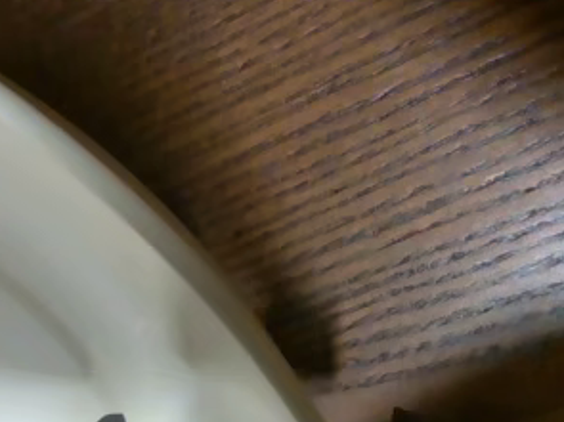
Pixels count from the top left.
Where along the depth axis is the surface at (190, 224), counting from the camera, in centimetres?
It's 10.2 cm away.

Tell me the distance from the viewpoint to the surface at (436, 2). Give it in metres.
Close to 0.093 m.

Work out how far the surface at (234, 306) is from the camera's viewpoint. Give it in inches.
About 4.0 in.

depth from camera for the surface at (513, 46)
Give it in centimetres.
About 9.5 cm from the camera.

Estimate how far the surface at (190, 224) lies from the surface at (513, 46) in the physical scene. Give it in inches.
That's roughly 2.2 in.

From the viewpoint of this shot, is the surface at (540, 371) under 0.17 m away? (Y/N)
Y

